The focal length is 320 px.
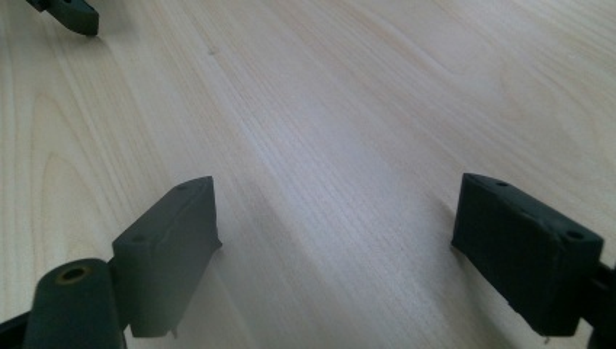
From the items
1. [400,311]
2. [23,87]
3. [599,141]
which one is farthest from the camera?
[23,87]

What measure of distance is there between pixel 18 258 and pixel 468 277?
150 mm

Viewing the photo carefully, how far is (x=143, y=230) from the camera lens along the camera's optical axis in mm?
65

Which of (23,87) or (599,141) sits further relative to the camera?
(23,87)

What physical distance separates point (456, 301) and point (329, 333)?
0.128 ft

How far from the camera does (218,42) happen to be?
0.16 metres

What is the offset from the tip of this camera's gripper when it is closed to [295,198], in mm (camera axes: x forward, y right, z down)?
(0, -13, 0)

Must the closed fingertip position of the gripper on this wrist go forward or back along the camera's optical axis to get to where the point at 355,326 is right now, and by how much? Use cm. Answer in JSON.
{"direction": "back", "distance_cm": 2.1}

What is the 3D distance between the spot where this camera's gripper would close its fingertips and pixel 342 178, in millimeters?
9

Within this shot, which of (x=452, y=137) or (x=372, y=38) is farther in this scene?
(x=372, y=38)

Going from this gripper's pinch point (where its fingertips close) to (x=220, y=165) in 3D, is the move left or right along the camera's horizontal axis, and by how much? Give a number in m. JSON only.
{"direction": "left", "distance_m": 0.042}

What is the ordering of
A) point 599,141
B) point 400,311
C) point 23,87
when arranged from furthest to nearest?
point 23,87 > point 599,141 > point 400,311

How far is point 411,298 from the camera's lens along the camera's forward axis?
94 millimetres

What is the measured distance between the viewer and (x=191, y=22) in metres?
0.17

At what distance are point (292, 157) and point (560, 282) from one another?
0.282 ft

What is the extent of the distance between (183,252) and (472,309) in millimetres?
82

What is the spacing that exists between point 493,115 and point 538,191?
0.112ft

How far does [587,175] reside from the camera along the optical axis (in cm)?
11.0

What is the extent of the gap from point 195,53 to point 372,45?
0.281ft

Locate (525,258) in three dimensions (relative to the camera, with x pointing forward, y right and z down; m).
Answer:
(0.066, 0.046, 0.017)

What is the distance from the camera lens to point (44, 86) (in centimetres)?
14.9

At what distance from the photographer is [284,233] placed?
0.11 metres

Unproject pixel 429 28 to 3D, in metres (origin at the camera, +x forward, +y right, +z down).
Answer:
(0.152, 0.060, -0.071)

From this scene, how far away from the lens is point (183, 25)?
0.16 m

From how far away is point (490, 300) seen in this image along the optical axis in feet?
0.30

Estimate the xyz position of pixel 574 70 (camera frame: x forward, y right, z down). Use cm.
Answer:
(13.4, 11.5, -4.5)

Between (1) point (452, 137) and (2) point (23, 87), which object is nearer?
(1) point (452, 137)
